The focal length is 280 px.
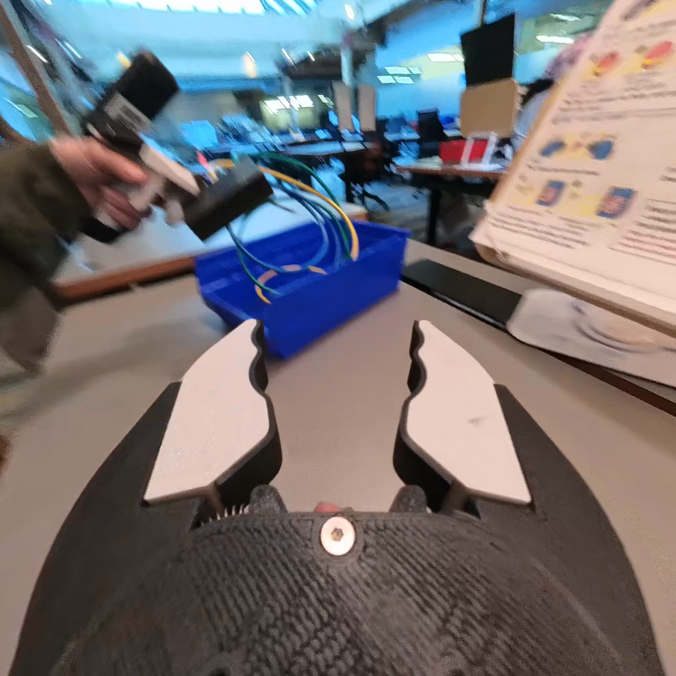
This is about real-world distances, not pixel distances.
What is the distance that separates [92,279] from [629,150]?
83.9cm

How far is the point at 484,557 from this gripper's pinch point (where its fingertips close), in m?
0.110

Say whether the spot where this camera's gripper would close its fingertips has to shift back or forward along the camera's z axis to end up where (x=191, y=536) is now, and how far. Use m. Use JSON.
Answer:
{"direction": "back", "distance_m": 0.095}

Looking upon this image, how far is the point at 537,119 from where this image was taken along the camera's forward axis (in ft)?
1.128

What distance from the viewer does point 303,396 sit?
332 millimetres

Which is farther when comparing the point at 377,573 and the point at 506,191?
the point at 506,191

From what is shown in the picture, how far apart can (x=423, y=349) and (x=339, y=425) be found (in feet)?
0.696

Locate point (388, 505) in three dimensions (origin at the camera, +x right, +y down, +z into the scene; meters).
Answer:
(0.041, 0.136, 0.230)

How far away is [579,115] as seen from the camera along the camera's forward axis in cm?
30.8

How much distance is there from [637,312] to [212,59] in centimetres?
694.3

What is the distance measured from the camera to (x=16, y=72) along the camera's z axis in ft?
13.043

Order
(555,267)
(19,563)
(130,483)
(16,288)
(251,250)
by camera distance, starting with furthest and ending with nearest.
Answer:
1. (251,250)
2. (16,288)
3. (555,267)
4. (19,563)
5. (130,483)

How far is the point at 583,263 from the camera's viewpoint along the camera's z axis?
28.4 cm

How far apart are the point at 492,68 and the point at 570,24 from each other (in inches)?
216.72

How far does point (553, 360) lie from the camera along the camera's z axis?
34.6 cm

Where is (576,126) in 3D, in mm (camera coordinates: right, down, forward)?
(260, -231, 309)

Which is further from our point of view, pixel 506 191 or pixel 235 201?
pixel 506 191

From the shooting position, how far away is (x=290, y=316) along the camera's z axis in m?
0.350

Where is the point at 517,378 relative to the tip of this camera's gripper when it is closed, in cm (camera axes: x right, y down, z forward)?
(20.7, 5.4, 18.3)

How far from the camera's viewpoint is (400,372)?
0.351 m

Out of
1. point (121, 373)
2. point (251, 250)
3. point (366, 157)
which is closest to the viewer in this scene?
point (121, 373)

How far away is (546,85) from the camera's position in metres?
1.627

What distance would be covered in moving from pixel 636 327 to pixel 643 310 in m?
0.175

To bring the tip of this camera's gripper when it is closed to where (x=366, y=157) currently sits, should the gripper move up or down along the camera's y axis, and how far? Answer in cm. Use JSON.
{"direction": "up", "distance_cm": 210.3}

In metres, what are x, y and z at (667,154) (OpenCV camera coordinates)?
(0.289, -0.161, 0.249)

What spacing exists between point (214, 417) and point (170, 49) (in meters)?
6.922

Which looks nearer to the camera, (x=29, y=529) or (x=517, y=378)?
(x=29, y=529)
